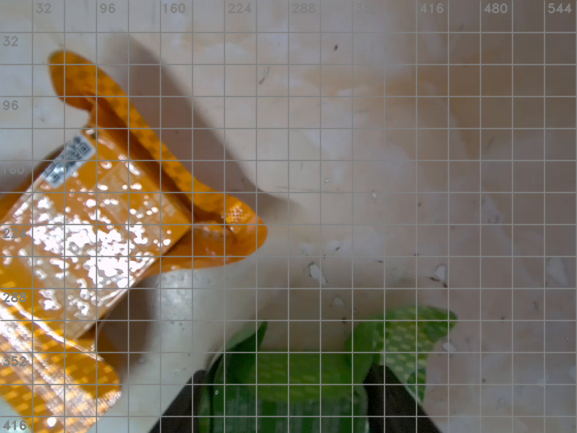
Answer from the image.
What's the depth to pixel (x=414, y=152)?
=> 9.0 centimeters.
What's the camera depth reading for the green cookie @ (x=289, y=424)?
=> 7.7 centimeters.
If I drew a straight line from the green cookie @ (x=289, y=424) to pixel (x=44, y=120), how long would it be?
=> 10.1 centimeters.
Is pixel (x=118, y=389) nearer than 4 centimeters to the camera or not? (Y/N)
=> N.
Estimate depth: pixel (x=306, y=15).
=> 8.3 centimeters.
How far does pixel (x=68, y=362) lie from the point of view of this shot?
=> 8.1 centimeters.
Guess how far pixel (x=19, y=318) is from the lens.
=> 7.8 centimeters.
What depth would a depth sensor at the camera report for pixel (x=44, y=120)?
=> 8.5 centimeters.
